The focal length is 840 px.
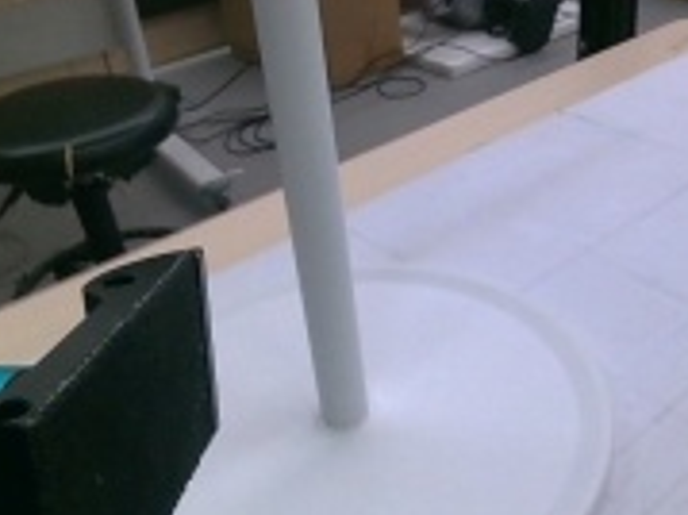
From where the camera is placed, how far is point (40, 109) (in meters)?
1.264

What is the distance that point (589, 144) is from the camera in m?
0.533

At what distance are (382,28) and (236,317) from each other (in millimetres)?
2161

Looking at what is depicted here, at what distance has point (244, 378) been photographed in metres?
0.359

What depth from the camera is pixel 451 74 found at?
241.2cm

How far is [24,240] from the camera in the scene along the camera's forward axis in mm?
1903

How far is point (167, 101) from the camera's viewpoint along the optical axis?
4.121 ft

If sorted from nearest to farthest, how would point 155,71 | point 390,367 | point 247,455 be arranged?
1. point 247,455
2. point 390,367
3. point 155,71

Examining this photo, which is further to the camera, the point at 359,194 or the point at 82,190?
the point at 82,190

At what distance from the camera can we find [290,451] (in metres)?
0.319

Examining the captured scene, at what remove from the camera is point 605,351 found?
361 mm

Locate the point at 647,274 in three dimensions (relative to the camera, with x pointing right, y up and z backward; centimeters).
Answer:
(15.3, -0.9, -40.5)

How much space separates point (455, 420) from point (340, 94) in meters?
2.111

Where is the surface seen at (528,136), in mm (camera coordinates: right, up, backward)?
(125, 82, -554)

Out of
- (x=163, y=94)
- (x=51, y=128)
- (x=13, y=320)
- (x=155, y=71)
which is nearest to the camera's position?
(x=13, y=320)

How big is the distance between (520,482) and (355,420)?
0.070 metres

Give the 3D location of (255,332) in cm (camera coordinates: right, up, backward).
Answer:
(-3.9, -3.4, -38.7)

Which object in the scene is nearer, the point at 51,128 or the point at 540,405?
the point at 540,405

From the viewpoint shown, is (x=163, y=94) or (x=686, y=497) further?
(x=163, y=94)

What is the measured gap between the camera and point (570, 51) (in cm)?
245.0

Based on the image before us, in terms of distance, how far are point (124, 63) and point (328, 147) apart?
72.24 inches

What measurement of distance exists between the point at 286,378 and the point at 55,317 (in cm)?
15.1

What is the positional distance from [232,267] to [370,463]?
179mm
